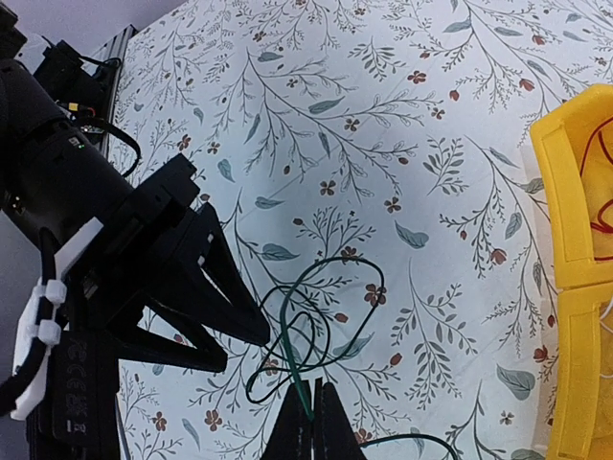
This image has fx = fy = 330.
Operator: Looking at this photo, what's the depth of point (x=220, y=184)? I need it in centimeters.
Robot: 29.8 centimeters
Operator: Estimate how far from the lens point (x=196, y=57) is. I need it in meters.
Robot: 0.382 meters
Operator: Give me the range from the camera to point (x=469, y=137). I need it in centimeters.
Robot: 23.6 centimeters
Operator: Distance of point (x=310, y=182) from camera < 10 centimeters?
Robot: nope
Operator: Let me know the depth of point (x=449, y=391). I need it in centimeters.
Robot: 18.8 centimeters
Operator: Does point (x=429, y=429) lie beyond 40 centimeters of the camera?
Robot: nope
